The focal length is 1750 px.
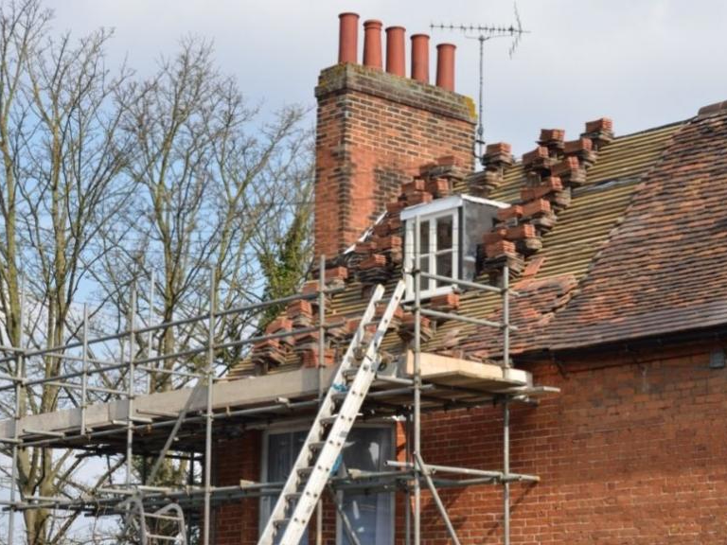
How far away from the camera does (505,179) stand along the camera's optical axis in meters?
21.9

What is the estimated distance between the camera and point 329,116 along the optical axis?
23.3m

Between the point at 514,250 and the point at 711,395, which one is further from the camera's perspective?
the point at 514,250

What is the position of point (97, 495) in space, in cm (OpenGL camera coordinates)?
(-380, -319, -2502)

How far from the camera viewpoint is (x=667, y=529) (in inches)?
630

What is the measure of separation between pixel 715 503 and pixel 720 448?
1.68 feet

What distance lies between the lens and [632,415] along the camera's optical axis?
54.5 feet

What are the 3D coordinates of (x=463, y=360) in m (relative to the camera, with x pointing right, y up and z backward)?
(0.94, -0.84, -16.50)

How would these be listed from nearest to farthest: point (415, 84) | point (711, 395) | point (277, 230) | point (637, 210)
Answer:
point (711, 395), point (637, 210), point (415, 84), point (277, 230)

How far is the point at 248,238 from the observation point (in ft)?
105

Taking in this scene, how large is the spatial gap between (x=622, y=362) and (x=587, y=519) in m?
1.54

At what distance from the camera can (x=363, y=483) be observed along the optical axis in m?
17.5

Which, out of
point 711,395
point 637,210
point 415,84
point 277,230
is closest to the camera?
point 711,395

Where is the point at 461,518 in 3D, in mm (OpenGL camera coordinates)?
(1010, -2543, -18004)

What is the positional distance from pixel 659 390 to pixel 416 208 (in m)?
5.12

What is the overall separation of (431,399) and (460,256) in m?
2.84

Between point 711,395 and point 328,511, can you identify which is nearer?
point 711,395

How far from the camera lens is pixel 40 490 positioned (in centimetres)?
2712

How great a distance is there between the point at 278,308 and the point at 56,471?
5483 millimetres

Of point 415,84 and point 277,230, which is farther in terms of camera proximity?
point 277,230

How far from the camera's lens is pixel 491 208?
20.5 m

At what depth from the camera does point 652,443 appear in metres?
16.4

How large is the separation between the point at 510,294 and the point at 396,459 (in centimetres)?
218
